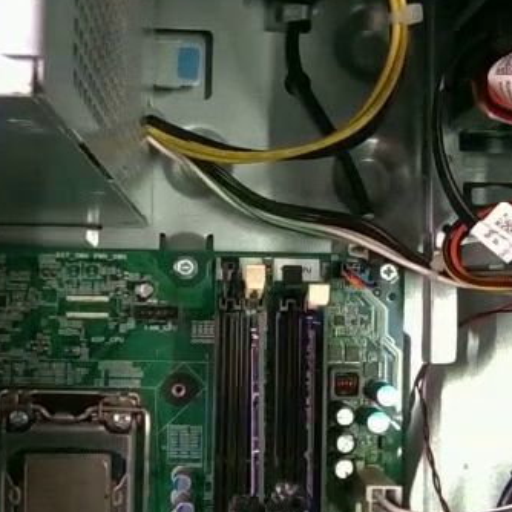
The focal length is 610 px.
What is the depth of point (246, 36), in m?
0.230
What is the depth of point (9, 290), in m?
0.215
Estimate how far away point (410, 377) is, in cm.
22.7
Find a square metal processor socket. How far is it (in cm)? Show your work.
Location: (68, 483)
Edges: (23, 501), (111, 501)
Apparent size = 111 - 23 = 88 px
Actual size ≈ 3.0 cm
Depth = focal length * actual size / apparent size = 610 * 3.0 / 88 = 20.8 cm
